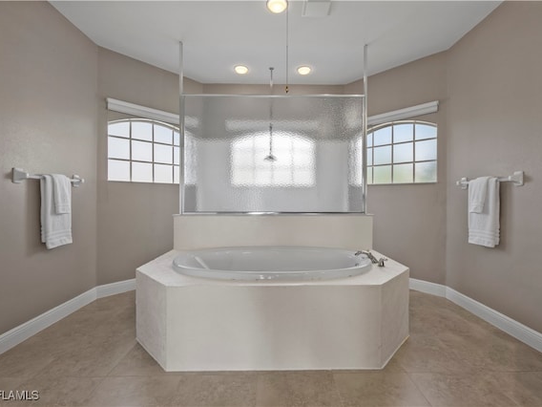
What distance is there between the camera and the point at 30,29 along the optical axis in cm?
217

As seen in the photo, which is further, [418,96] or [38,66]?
[418,96]

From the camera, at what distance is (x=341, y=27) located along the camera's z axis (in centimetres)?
251

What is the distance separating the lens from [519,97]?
2.09 meters

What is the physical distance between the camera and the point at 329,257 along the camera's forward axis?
2.49 meters

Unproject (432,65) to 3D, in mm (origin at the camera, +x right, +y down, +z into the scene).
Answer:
(1615, -1375, 2990)

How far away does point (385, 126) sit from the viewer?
11.3 ft

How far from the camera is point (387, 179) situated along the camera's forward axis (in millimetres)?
3439

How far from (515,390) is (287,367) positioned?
1.16 m

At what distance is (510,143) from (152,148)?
10.7 ft

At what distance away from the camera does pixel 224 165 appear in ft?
8.91

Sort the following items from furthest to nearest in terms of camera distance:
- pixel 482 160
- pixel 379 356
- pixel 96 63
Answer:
1. pixel 96 63
2. pixel 482 160
3. pixel 379 356

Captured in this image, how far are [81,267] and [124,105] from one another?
157 centimetres

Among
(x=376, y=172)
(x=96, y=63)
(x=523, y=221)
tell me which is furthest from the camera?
(x=376, y=172)

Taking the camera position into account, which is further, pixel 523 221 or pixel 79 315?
pixel 79 315

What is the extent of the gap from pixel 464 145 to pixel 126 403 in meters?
3.08

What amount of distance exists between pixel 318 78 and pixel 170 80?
66.7 inches

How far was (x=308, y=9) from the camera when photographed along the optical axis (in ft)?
7.35

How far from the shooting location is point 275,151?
107 inches

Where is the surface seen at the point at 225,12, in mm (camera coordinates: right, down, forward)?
(-346, -1463, 2346)

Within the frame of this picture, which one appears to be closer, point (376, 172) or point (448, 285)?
point (448, 285)

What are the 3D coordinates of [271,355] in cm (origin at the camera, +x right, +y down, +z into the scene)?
(0, 84, 168)

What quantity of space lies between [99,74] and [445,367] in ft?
11.8
